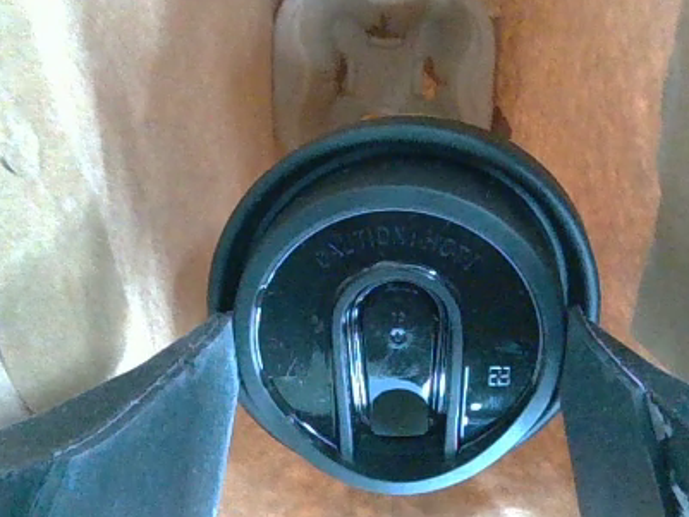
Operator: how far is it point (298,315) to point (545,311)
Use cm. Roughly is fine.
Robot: roughly 3 centimeters
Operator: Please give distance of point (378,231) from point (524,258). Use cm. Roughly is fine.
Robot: roughly 2 centimeters
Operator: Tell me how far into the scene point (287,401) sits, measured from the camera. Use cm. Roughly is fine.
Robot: roughly 10 centimeters
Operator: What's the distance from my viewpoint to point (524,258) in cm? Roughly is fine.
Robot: roughly 9 centimeters
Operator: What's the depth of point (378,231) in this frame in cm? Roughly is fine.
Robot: roughly 9 centimeters
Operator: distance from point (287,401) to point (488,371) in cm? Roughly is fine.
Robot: roughly 3 centimeters
